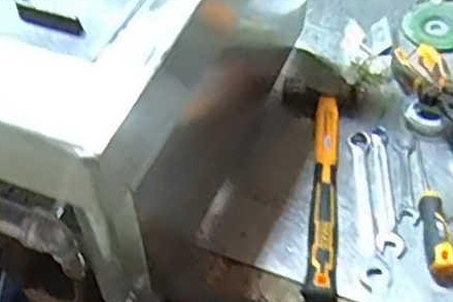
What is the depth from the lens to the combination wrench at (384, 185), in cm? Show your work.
Edges: (373, 132), (395, 258)
Physical size across the line of sight ≈ 14.4 cm
Size in pixels = √((395 − 373)² + (258 − 132)²) = 128 px
Focal length ≈ 660 px
Depth = focal length × physical size / size in pixels = 660 × 14.4 / 128 = 74.2 cm
